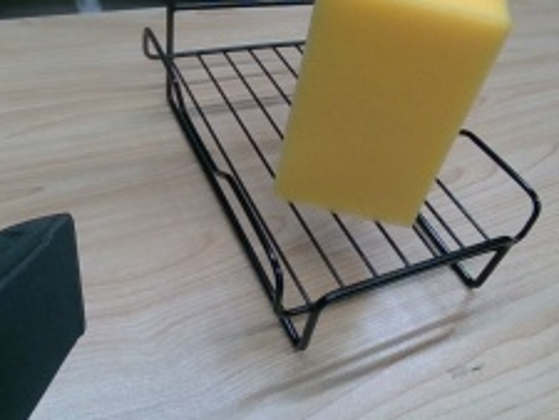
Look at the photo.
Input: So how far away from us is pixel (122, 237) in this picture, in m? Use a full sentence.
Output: From where the picture was taken, pixel (122, 237) is about 0.272 metres away.
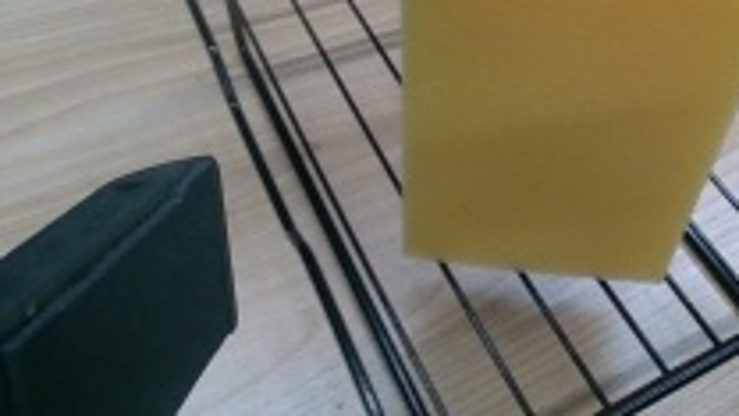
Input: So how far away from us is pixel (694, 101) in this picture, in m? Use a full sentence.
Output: From where the picture was taken, pixel (694, 101) is about 0.141 metres away.
